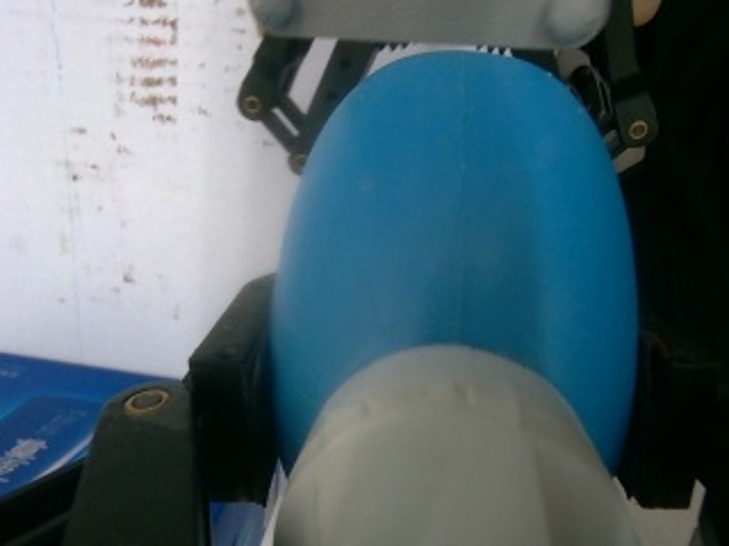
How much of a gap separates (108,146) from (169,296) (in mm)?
109

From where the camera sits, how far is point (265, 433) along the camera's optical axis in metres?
0.08

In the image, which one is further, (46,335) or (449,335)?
(46,335)

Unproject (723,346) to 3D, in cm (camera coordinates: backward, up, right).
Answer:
(-36.6, -5.6, 27.3)

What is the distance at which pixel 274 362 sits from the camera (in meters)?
0.08

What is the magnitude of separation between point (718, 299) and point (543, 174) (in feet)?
1.18

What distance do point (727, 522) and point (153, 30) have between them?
0.35 metres

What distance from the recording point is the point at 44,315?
0.38 m

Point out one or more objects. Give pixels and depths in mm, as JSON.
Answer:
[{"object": "whitish cap", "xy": [454, 453], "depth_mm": 53}]

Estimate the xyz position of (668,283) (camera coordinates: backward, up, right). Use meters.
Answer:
(-0.366, -0.008, 0.230)

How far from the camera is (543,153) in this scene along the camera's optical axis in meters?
0.07

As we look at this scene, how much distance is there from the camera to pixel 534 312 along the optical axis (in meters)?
0.07

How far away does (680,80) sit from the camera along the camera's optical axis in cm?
33.5

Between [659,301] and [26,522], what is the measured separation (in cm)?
41.6

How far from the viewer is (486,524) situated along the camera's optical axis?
0.05 metres

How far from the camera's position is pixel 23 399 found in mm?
336

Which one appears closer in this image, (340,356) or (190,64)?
(340,356)

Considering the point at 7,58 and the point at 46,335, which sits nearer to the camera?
the point at 7,58
